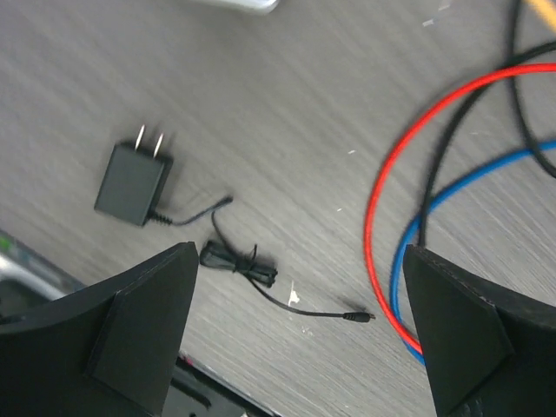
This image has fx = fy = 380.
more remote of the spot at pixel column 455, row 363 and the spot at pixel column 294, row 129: the spot at pixel column 294, row 129
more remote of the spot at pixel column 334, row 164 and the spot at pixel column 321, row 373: the spot at pixel column 321, row 373
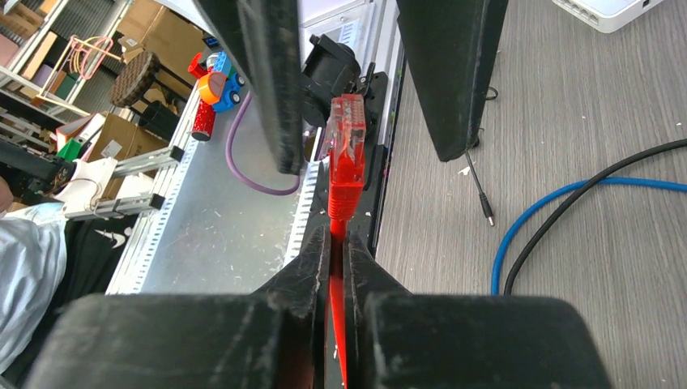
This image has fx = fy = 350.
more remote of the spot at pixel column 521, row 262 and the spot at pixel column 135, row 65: the spot at pixel column 135, row 65
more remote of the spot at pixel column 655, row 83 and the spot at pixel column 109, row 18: the spot at pixel column 109, row 18
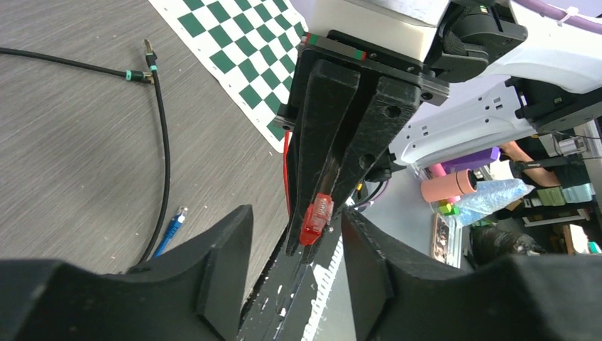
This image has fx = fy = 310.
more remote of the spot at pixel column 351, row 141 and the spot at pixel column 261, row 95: the spot at pixel column 261, row 95
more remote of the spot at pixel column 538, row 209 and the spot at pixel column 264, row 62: the spot at pixel column 538, row 209
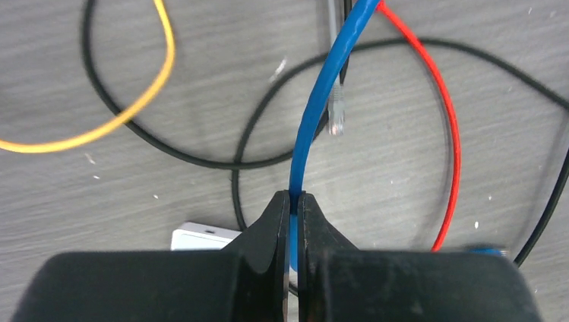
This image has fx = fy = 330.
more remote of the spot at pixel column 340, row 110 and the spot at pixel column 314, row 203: the spot at pixel column 340, row 110
